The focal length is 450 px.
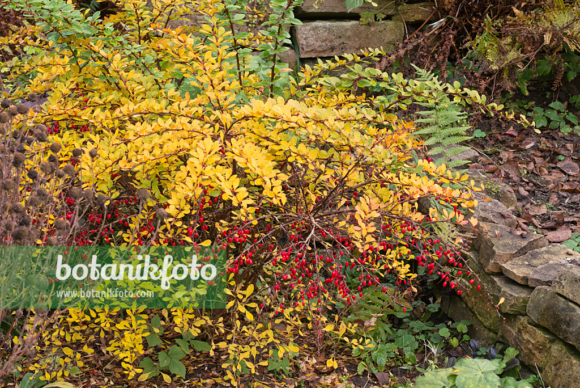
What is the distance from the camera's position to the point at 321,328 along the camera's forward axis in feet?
7.79

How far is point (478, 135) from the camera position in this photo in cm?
362

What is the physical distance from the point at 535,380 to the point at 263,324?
52.2 inches

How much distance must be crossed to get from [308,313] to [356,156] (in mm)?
936

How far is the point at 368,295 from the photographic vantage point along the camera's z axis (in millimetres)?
2738

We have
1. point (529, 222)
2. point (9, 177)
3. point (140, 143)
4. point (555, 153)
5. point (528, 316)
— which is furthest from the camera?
point (555, 153)

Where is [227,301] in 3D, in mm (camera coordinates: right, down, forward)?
(-324, 556, 2311)

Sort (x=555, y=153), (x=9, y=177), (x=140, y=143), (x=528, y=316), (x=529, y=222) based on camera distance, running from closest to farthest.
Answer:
(x=9, y=177) < (x=140, y=143) < (x=528, y=316) < (x=529, y=222) < (x=555, y=153)

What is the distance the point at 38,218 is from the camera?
180 centimetres

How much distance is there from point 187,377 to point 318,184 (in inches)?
46.3

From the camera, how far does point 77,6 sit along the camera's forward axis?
13.4 feet

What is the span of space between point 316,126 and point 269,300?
842mm

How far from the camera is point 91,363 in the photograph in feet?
7.45

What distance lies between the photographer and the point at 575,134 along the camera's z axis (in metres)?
3.60

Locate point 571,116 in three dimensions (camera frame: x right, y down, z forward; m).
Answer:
(2.33, -0.65, 3.70)

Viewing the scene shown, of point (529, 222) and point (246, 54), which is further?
point (529, 222)

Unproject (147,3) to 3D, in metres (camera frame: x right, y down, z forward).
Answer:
(-1.24, -1.65, 3.88)

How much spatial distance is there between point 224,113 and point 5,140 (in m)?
0.85

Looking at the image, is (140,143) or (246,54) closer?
(140,143)

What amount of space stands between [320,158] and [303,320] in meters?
1.18

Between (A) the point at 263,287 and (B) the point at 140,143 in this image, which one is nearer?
(B) the point at 140,143

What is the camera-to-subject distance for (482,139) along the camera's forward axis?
3.68m

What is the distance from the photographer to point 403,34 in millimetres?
4328
